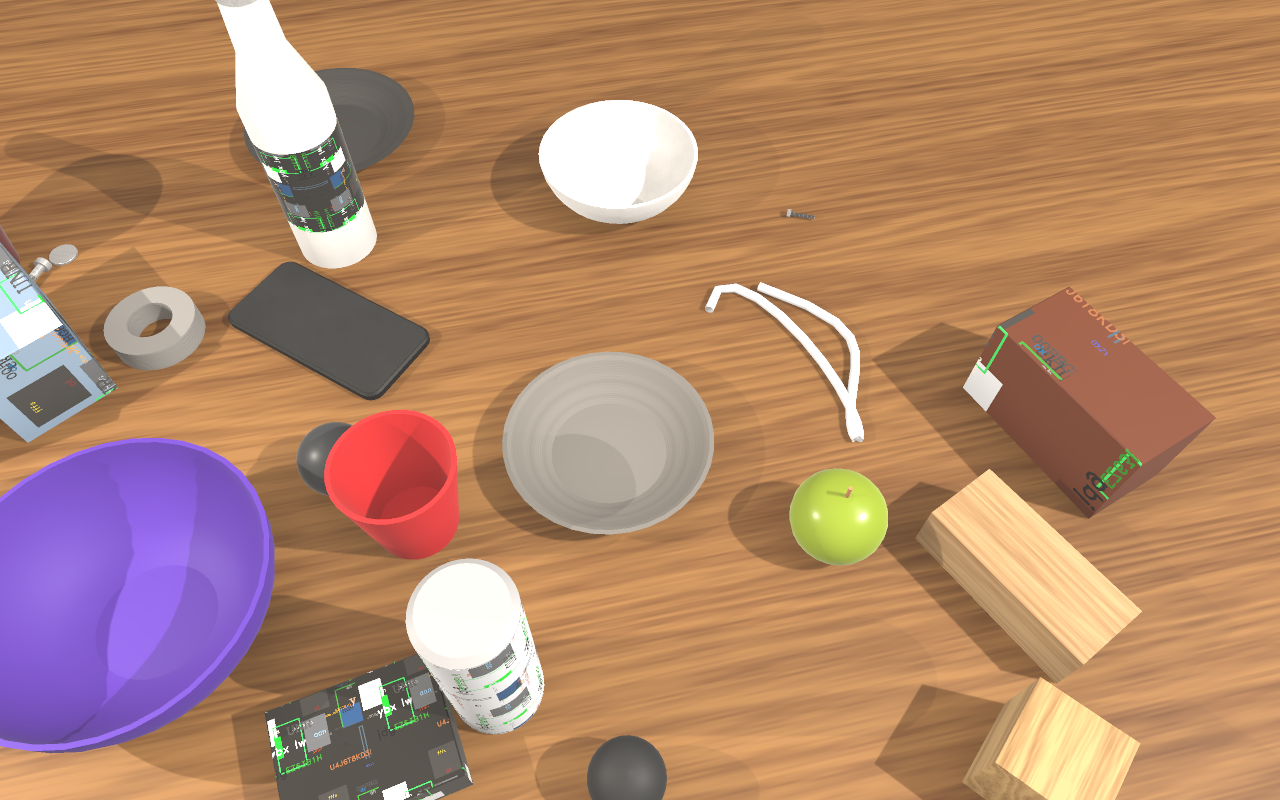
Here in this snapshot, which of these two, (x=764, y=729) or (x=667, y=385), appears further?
(x=667, y=385)

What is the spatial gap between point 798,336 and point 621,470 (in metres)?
0.172

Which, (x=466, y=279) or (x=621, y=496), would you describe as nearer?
(x=621, y=496)

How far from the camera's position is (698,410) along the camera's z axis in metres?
0.598

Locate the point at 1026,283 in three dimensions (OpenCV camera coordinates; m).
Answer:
(0.302, -0.091, 0.689)

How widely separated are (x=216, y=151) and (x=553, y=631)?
20.87 inches

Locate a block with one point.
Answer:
(1026,575)

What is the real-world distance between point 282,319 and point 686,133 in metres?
0.348

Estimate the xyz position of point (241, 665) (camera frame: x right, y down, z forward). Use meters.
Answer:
(-0.237, 0.158, 0.523)

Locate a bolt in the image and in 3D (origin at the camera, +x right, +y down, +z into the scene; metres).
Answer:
(40,267), at (-0.465, -0.103, 0.683)

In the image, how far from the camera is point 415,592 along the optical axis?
0.411 meters

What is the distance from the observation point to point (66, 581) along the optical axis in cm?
53.5

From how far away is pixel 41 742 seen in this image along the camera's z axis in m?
0.451

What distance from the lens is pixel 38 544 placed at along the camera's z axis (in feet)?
1.725

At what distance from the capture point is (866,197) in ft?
2.428

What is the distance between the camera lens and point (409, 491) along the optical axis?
1.911 feet

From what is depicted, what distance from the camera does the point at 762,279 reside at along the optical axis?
0.690m

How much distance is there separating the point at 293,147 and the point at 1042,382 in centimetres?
51.6

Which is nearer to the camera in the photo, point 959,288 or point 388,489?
point 388,489
